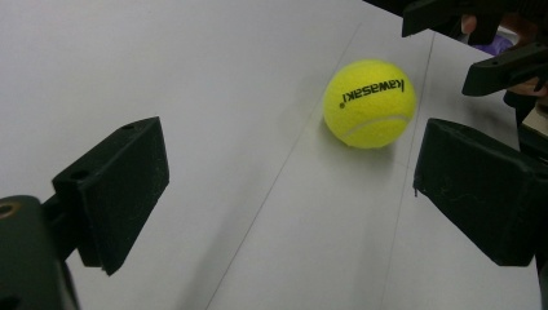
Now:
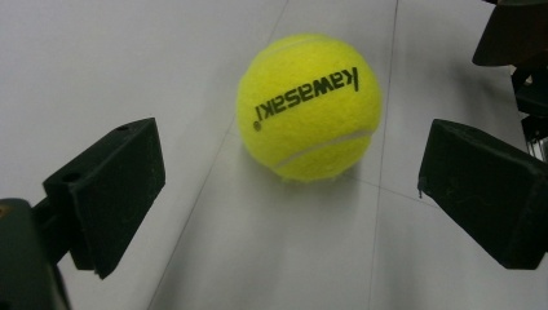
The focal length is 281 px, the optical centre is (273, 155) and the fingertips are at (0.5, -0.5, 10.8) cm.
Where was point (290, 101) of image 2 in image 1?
[365, 92]
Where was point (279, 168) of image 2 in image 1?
[349, 134]
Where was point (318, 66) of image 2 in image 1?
[382, 75]
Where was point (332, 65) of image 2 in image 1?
[390, 75]
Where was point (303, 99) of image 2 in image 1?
[373, 91]
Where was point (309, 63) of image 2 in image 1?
[377, 73]
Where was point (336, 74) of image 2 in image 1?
[392, 80]
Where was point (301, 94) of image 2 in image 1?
[372, 89]
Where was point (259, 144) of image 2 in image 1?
[340, 116]
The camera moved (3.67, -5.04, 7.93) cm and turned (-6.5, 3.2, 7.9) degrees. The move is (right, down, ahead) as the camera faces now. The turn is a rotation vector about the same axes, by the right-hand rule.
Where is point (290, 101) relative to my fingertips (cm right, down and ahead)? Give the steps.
Match in image 1: (365, 92)
Lens distortion: small
Without the rotation = (365, 92) rotated by (6.5, -3.2, -7.9) degrees = (339, 47)
Disparity in y = 47 - 101 = -54 px
Pixels from centre = 47 - 155 = -108 px
Depth = (focal length · move down - pixels from centre · move ahead) / disparity = (281 · (-5.04) - (-108) · 7.93) / (-54) = (-1416.24 - (-856.44)) / (-54) = -559.8 / (-54) = 10.4 cm
Right of the camera = (x - centre x) · depth / focal length = (290 - 273) · 10.4 / 281 = 0.6 cm
Down from the camera = (y - centre y) · depth / focal length = (101 - 155) · 10.4 / 281 = -2.0 cm
Offset = (right, down, depth) - fingertips = (0.6, -2.0, 10.4) - (0.5, -0.5, 10.8) = (0.1, -1.5, -0.4) cm
Between the fingers? maybe
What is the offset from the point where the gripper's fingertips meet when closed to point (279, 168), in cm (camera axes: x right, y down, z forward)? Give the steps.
Match in image 1: (349, 134)
Lens distortion: small
Without the rotation = (349, 134) rotated by (6.5, -3.2, -7.9) degrees = (328, 93)
Disparity in y = 93 - 168 = -75 px
Pixels from centre = 93 - 155 = -62 px
Depth = (focal length · move down - pixels from centre · move ahead) / disparity = (281 · (-5.04) - (-62) · 7.93) / (-75) = (-1416.24 - (-491.66)) / (-75) = -924.58 / (-75) = 12.3 cm
Right of the camera = (x - centre x) · depth / focal length = (279 - 273) · 12.3 / 281 = 0.3 cm
Down from the camera = (y - centre y) · depth / focal length = (168 - 155) · 12.3 / 281 = 0.6 cm
Offset = (right, down, depth) - fingertips = (0.3, 0.6, 12.3) - (0.5, -0.5, 10.8) = (-0.2, 1.1, 1.5) cm
Between the fingers? maybe
